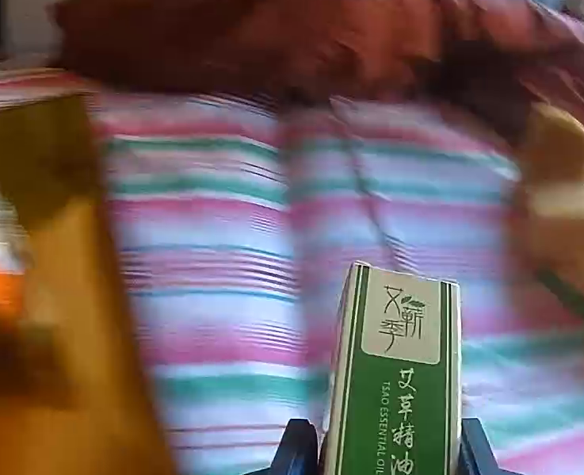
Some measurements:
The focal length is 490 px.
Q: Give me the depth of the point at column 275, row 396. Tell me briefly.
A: 210 millimeters or so.
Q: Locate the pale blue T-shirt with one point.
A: I can't spot any pale blue T-shirt.
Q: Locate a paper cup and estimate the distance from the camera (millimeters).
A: I can't find the paper cup in this picture.
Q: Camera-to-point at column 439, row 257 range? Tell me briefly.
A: The depth is 284 millimeters.
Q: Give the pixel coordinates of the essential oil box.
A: column 391, row 407
